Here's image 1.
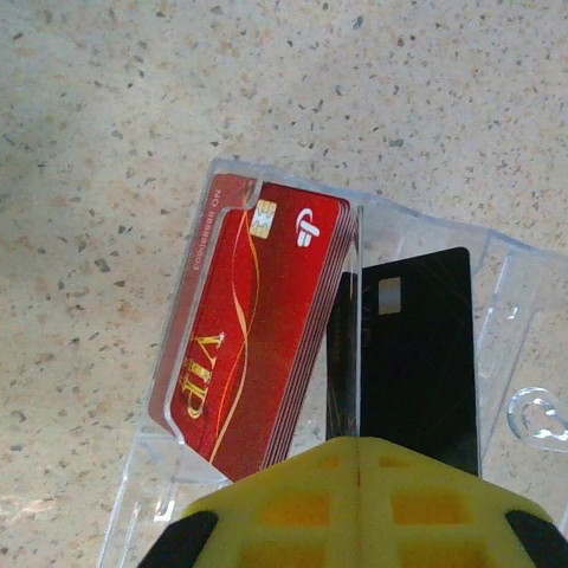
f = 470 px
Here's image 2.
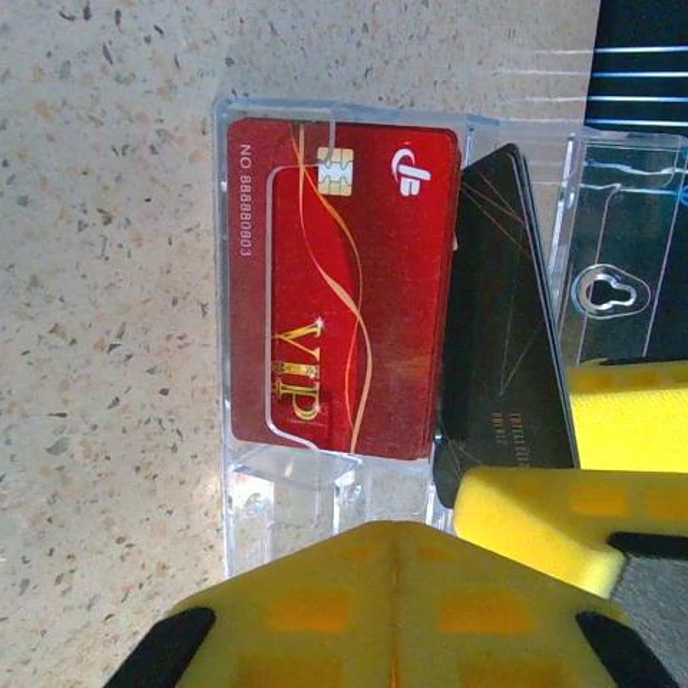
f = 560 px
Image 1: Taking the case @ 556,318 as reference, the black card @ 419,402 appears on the left side in the photo.
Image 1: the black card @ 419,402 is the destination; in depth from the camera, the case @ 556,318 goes closer
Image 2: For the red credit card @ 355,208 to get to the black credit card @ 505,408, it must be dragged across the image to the right.
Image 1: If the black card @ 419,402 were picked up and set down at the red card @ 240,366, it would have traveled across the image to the left.
